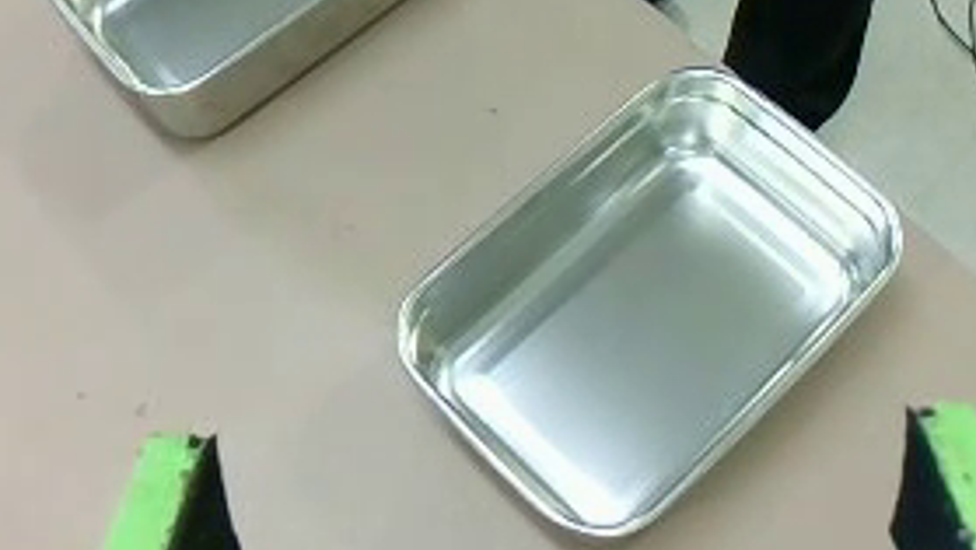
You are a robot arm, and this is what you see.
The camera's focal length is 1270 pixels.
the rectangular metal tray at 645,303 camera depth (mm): 533
